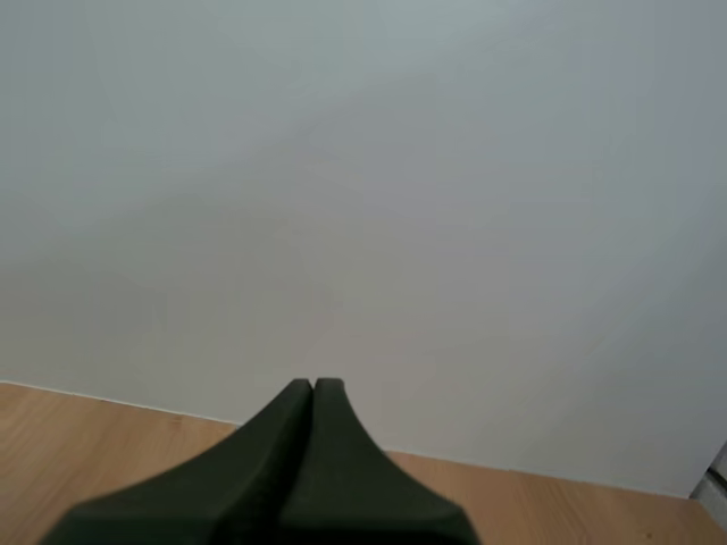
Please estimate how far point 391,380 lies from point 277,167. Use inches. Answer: about 8.3 inches
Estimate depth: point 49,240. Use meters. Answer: about 0.341 meters
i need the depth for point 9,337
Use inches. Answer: about 15.0 inches
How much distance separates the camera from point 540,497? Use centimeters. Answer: about 42.1 centimeters
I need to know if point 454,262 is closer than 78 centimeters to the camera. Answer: yes
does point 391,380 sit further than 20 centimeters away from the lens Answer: yes
